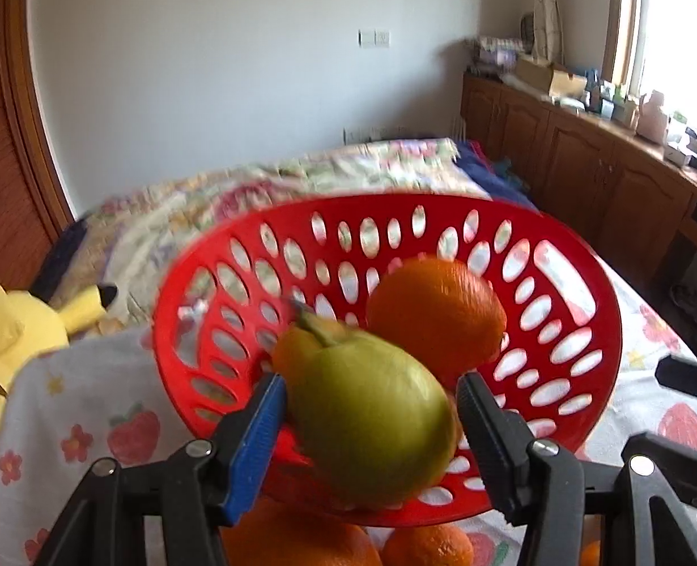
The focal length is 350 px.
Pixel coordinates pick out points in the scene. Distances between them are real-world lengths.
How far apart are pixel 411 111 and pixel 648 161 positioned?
4.627 ft

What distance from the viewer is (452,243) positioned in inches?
10.45

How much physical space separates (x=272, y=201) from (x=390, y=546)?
0.971m

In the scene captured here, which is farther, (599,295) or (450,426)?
(599,295)

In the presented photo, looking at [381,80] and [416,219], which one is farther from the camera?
[381,80]

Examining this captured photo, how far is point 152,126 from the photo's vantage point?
1567 millimetres

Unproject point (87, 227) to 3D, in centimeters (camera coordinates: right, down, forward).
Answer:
(-87.1, -18.7, 90.7)

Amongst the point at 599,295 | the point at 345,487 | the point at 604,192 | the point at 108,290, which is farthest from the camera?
the point at 604,192

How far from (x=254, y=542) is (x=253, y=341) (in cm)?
13.2

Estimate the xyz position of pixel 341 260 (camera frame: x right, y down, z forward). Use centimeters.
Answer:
(-0.6, -1.8, 27.2)

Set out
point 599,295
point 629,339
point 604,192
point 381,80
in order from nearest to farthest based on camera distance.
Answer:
1. point 599,295
2. point 629,339
3. point 604,192
4. point 381,80

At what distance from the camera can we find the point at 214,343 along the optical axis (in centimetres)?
18.4

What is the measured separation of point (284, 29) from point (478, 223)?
1.796 metres

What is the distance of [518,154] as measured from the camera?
1564mm

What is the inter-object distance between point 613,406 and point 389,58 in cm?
200.1

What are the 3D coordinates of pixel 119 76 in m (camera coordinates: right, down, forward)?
(-1.244, -1.094, 1.309)

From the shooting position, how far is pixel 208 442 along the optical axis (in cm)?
7.7

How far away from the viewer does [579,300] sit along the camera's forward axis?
0.290m

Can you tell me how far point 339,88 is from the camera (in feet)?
5.666

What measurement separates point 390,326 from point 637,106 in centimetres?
165.0

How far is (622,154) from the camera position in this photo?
3.095ft

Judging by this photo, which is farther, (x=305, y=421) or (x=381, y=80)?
(x=381, y=80)

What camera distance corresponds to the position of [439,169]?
1134mm
